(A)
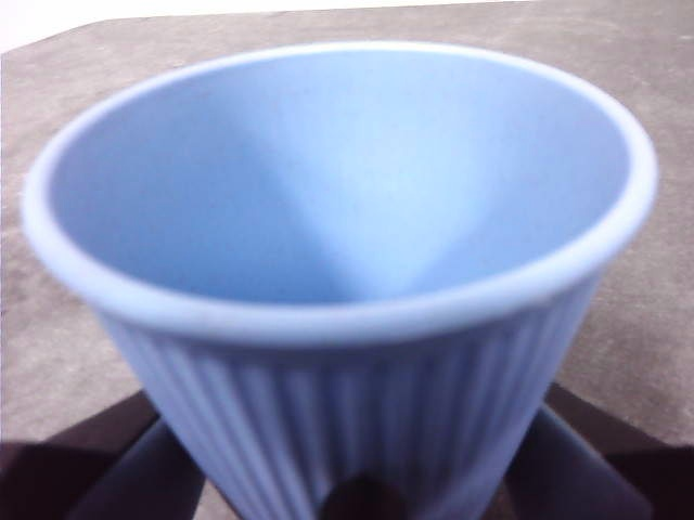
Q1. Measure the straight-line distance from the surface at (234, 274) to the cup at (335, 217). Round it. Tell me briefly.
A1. 3 cm

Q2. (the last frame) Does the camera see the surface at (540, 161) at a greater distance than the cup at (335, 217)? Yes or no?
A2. no

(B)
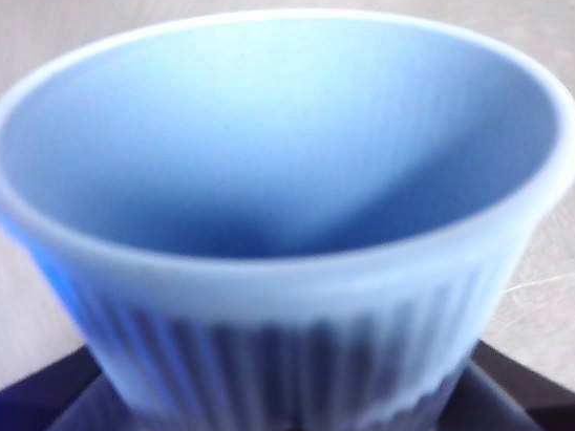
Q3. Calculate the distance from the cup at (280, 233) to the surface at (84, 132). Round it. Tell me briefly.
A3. About 6 cm.

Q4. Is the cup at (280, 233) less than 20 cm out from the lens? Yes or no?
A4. yes

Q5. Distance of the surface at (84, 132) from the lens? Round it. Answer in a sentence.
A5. It's roughly 9 cm from the lens.

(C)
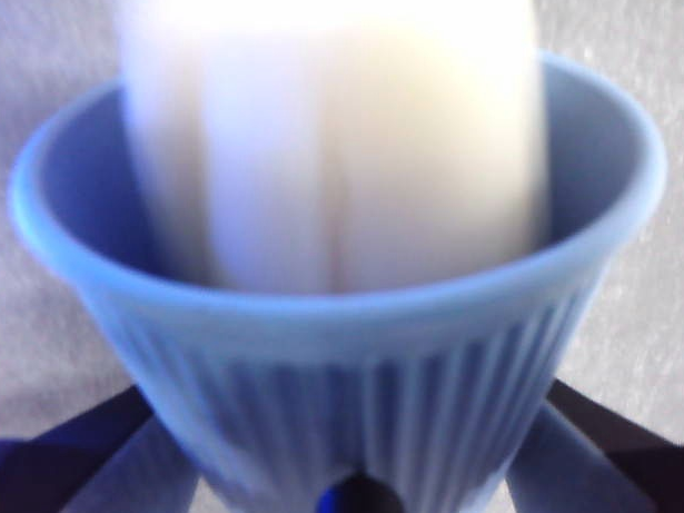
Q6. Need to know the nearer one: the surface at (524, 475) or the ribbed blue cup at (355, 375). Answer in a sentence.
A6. The ribbed blue cup at (355, 375) sits closer.

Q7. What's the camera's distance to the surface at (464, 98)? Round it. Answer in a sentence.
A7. It's 11 cm away.

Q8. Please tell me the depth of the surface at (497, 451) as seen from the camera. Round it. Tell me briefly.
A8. About 7 cm.

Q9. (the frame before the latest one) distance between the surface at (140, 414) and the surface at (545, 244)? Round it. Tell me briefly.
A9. ~44 cm

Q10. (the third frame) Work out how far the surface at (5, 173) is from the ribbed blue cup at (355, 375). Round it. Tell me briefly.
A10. Close to 11 cm.

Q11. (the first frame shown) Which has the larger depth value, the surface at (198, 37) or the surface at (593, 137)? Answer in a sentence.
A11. The farther one is the surface at (198, 37).

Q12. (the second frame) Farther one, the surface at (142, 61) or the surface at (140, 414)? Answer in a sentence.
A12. The surface at (142, 61) is the farther one.

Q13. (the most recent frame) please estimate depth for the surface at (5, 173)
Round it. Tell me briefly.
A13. 12 cm or so.

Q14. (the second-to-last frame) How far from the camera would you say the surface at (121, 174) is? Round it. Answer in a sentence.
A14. The camera is 10 cm from the surface at (121, 174).

